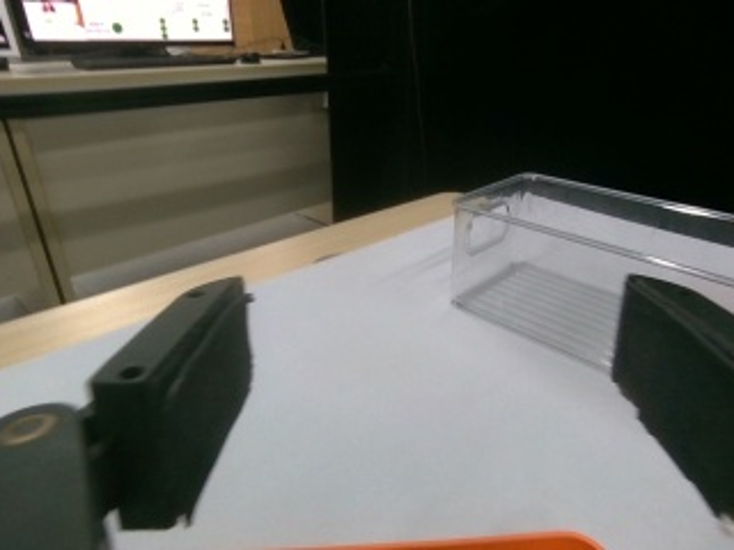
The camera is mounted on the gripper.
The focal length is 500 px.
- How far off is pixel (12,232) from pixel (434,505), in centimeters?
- 134.0 centimeters
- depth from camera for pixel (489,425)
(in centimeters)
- 23.8 centimeters
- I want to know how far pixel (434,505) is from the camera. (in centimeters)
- 19.8 centimeters
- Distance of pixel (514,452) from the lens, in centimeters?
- 22.2 centimeters
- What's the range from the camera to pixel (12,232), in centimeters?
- 120.1 centimeters
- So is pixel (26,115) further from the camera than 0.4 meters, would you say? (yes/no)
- yes
